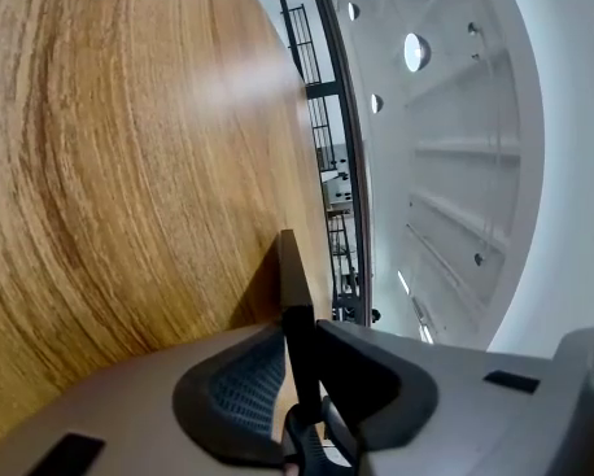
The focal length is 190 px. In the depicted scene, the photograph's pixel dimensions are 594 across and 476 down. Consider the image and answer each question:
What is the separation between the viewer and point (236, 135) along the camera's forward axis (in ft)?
0.501

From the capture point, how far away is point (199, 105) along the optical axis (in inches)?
3.92

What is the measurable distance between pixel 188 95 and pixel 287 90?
1.276 ft

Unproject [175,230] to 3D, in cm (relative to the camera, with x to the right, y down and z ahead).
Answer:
(-5.9, -0.3, 8.6)

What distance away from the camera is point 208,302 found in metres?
0.107

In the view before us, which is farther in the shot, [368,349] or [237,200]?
[237,200]

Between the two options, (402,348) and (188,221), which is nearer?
(402,348)

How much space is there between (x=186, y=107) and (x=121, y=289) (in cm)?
9.9

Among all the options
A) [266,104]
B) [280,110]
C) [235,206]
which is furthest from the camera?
[280,110]

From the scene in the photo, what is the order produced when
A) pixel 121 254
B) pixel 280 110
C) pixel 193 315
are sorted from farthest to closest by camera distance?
pixel 280 110
pixel 193 315
pixel 121 254

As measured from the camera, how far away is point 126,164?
58 mm

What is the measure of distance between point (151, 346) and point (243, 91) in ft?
0.703

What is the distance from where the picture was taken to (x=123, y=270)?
5.7 centimetres

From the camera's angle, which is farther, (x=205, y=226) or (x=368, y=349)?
(x=205, y=226)

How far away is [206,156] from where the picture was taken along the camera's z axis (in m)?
0.113

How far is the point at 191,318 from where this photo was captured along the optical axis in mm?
91

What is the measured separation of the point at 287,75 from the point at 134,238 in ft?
1.637

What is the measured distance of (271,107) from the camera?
10.12 inches

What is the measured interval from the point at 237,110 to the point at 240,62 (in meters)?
0.059

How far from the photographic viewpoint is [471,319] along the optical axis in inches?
52.65

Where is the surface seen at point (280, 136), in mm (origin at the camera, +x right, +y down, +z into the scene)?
(-28, -171, 305)

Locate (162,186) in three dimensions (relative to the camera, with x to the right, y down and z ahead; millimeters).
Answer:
(-62, -23, 78)

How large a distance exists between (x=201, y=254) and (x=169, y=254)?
2.5 centimetres
